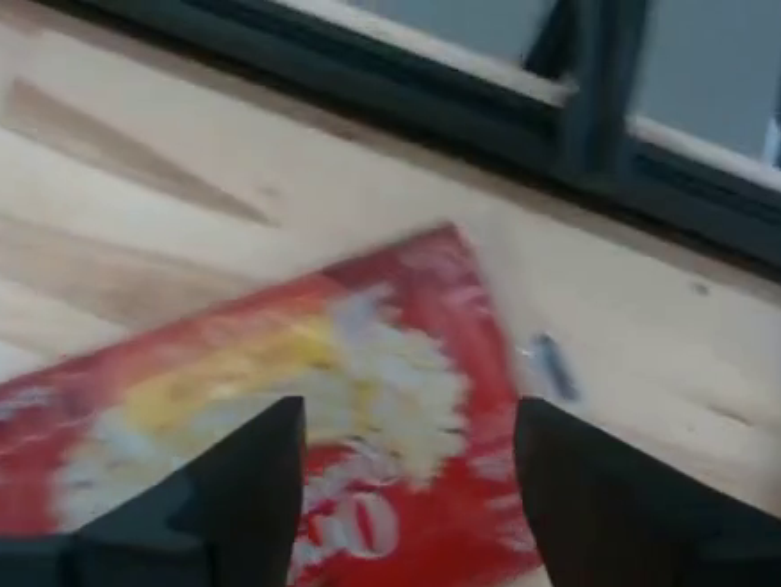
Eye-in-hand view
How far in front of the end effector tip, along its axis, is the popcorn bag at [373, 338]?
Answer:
6.0 cm
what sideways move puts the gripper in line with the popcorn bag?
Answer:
left 0.7 cm
